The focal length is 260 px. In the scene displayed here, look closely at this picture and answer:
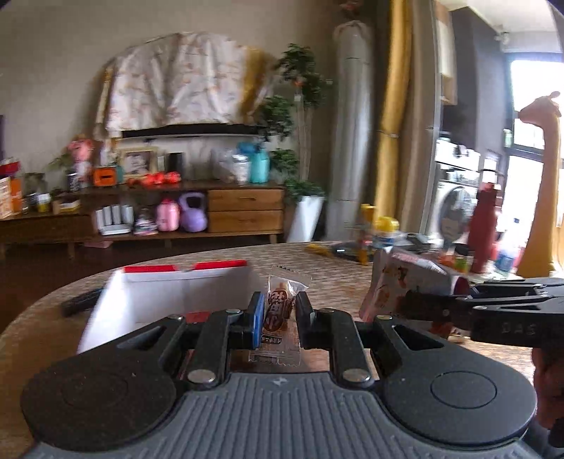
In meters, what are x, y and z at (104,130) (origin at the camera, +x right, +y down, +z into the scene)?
(-1.189, -0.716, 1.405)

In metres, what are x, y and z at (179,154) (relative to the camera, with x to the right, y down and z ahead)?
(-0.702, -0.566, 1.696)

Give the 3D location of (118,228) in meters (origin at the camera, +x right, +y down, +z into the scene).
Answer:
(-1.117, -0.046, 1.591)

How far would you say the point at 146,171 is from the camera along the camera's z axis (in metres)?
1.702

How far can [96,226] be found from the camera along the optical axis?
4.934 feet

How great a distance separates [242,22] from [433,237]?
6.187ft

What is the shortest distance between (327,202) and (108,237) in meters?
1.605

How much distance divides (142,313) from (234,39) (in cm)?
191.1

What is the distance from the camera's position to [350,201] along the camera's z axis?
5.921ft

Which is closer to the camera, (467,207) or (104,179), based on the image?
(104,179)

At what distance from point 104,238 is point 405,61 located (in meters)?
2.369

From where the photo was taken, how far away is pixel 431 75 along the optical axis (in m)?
1.290

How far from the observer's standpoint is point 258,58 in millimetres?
1577

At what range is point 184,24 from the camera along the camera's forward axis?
4.499 feet

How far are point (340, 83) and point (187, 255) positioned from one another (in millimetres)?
1613

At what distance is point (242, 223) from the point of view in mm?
1724

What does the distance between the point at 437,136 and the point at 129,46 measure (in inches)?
88.38

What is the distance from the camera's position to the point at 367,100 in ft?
5.128

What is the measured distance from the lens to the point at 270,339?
0.129m

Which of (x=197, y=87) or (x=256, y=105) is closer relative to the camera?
(x=197, y=87)

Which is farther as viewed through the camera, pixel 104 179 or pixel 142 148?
pixel 142 148
